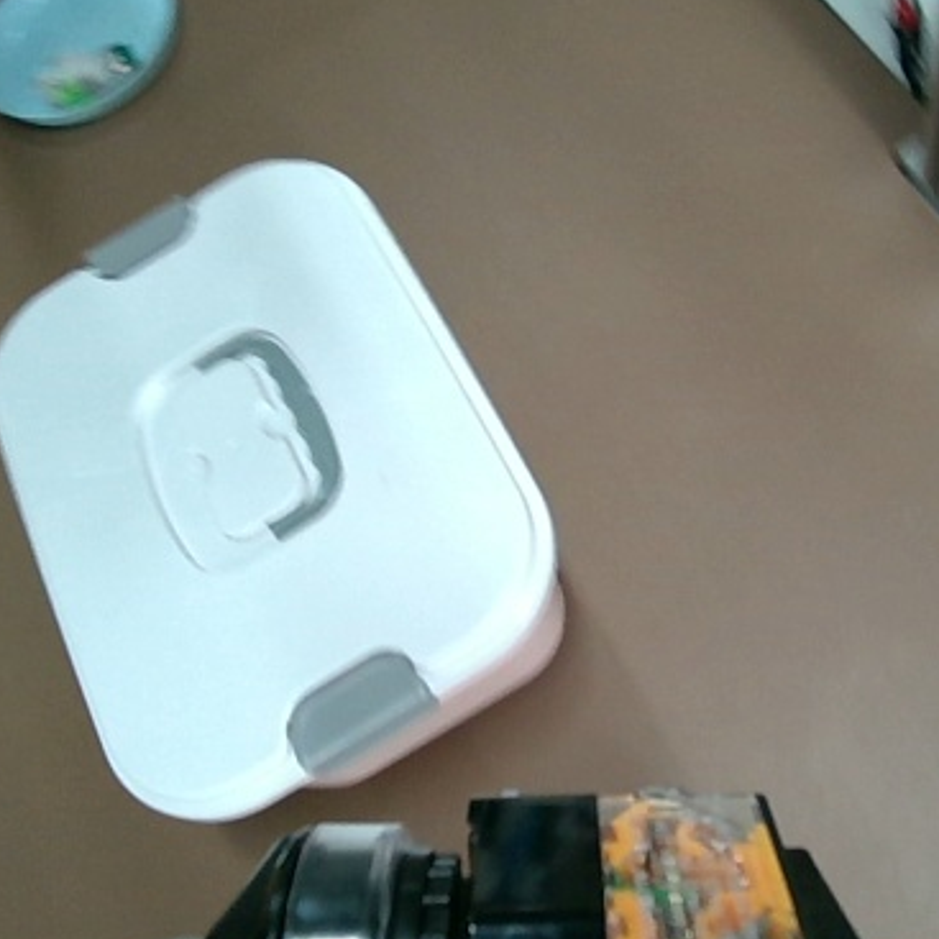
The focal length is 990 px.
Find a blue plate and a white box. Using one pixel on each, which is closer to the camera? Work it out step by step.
Blue plate: pixel (72, 31), depth ≈ 84.3 cm
White box: pixel (257, 551), depth ≈ 48.2 cm
Compare the depths: 48.2 < 84.3
Answer: white box
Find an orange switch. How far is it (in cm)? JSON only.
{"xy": [640, 935], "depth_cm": 12.0}
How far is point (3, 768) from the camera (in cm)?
63.9
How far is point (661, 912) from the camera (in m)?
0.124
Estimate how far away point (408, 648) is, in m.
0.451
